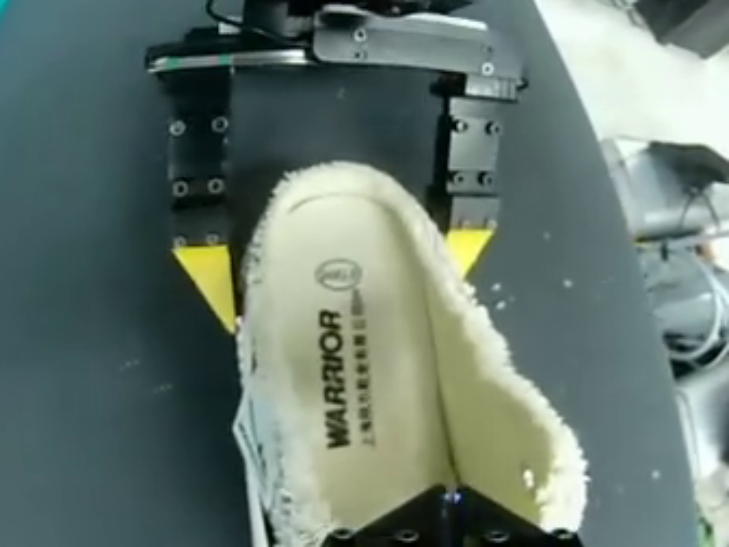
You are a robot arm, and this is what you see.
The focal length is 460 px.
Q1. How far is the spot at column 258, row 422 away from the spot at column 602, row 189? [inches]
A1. 9.8 in.

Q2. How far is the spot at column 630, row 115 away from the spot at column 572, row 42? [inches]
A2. 14.2 in.

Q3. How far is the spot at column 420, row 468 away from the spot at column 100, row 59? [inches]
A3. 10.4 in.

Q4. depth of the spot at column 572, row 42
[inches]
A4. 57.3 in.

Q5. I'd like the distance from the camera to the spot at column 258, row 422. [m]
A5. 0.135 m.

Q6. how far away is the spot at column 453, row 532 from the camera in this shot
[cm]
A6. 8.3 cm.

